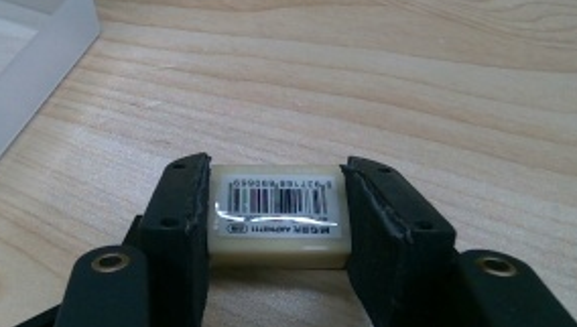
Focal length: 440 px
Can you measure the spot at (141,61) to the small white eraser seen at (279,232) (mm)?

80mm.

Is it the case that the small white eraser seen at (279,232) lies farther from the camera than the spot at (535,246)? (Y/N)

N.

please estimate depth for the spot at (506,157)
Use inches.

5.2in.

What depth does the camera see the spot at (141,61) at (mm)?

136mm.

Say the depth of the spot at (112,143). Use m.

0.120m.

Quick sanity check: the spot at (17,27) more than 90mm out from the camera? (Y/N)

Y.

